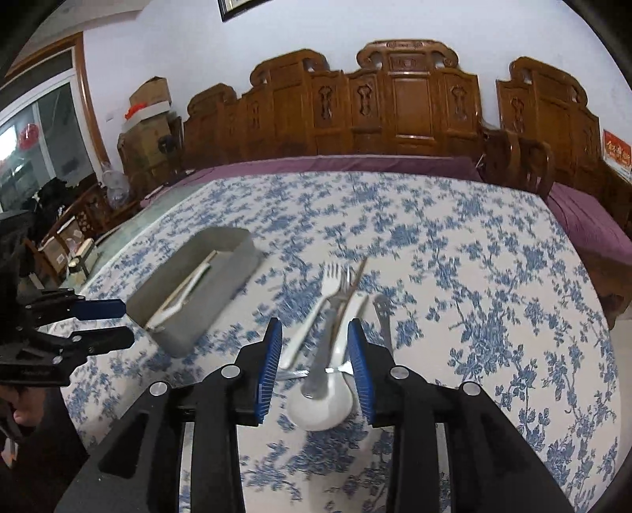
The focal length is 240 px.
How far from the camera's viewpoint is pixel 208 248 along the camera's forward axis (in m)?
0.405

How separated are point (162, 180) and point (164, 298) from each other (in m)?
1.718

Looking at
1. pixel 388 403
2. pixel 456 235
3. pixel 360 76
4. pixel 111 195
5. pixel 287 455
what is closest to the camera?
pixel 388 403

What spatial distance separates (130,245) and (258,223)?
16.54 inches

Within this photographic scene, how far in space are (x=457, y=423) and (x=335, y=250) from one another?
318 mm

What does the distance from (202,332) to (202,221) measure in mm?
365

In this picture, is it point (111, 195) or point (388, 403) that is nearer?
point (388, 403)

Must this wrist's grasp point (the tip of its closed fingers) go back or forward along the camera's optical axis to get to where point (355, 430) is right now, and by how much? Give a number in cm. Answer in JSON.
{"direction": "forward", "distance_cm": 3.9}

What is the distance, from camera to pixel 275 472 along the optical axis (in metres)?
0.146

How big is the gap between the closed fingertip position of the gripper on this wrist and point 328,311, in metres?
0.149

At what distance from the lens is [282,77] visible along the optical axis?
3.651 ft

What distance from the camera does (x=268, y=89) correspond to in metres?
1.189

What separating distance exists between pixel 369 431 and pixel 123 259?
641mm

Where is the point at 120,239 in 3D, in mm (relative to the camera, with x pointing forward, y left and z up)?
(636, 665, 92)

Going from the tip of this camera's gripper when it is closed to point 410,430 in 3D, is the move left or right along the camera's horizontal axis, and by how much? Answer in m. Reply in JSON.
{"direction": "right", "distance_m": 0.024}

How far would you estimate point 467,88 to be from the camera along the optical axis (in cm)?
74.8

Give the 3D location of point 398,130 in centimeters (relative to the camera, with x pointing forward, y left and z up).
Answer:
(101.6, -41.3, 67.1)

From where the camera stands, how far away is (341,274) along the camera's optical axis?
1.044ft

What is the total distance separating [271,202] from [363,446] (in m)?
0.511

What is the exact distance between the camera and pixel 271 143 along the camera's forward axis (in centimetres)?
135.4

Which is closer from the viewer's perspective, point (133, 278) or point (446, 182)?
point (133, 278)

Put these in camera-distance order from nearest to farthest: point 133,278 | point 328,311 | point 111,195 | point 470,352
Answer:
1. point 470,352
2. point 328,311
3. point 133,278
4. point 111,195

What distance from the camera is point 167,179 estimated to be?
5.260ft

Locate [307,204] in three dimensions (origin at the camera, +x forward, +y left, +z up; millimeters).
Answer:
(505, 16, 130)

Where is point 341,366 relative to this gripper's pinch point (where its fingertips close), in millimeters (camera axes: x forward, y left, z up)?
(80, -23, -56)

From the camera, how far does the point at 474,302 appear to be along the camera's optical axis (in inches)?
9.51

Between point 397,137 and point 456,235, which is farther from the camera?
point 397,137
